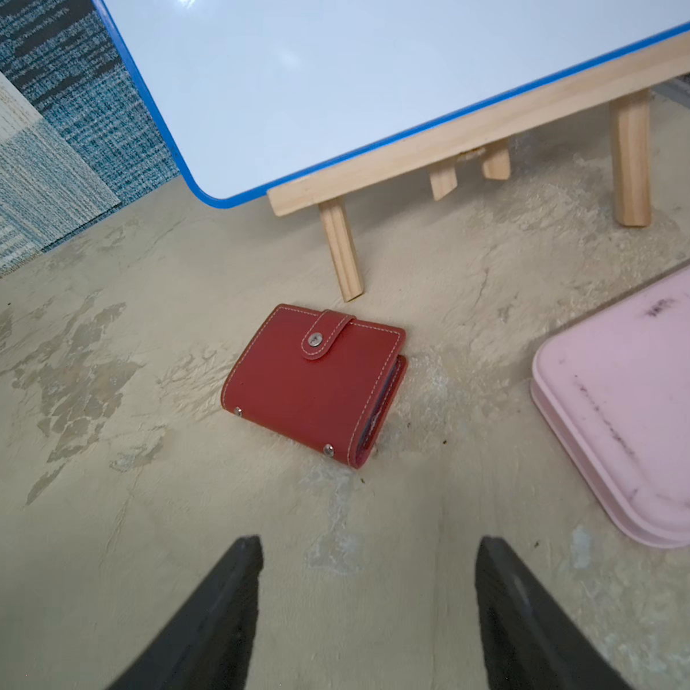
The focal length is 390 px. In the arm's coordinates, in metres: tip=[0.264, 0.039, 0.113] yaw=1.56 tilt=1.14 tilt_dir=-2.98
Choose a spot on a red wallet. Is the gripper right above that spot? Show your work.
Red wallet: at (315, 383)
Where the gripper would land: (446, 604)
Error right in the image ~ -0.063 m
Error up in the image ~ 0.104 m
Image right, in the arm's axes = (cos(yaw), sin(yaw)) = (cos(1.56), sin(1.56)) = (0.011, 1.000)
Image up, in the arm's axes = (-sin(yaw), cos(yaw)) = (-1.000, 0.011)
Move = error right * image right + error up * image up = -0.063 * (0.011, 1.000) + 0.104 * (-1.000, 0.011) = (-0.105, -0.062) m
Target = tip + move = (0.264, 0.039) + (-0.105, -0.062) = (0.159, -0.023) m
Distance to move = sqrt((-0.105)**2 + (-0.062)**2) = 0.122 m
Lined up (within 0.02 m)? 0.122 >= 0.02, so no
